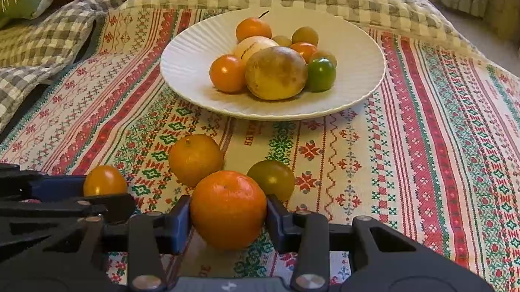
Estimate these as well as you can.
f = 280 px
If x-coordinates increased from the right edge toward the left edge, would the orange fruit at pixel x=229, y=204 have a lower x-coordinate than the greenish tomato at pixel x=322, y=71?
no

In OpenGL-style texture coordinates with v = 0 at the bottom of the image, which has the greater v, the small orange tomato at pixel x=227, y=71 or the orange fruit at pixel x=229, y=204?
the small orange tomato

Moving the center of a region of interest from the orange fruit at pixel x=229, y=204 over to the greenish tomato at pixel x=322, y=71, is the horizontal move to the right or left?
right

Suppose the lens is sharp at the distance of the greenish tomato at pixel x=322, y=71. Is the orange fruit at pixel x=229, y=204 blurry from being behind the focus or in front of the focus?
in front of the focus

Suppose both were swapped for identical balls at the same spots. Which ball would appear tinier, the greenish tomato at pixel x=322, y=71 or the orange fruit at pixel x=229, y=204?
the greenish tomato

